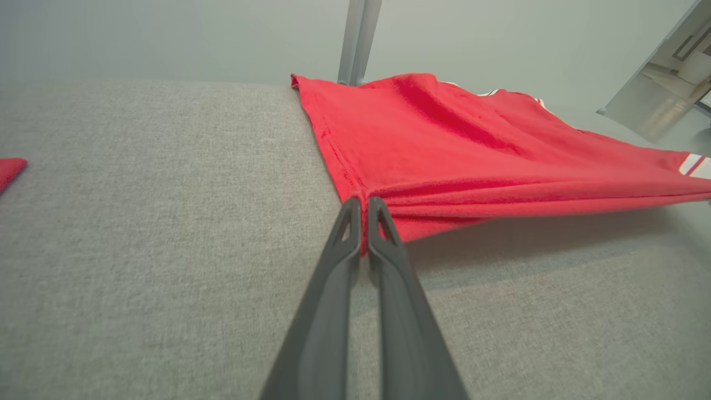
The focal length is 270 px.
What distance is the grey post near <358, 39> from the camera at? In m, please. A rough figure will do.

0.59 meters

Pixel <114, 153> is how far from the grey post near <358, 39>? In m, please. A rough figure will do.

0.54 meters

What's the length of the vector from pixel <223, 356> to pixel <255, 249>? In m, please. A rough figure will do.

0.06 meters

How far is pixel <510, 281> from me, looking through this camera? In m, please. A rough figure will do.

0.17 meters

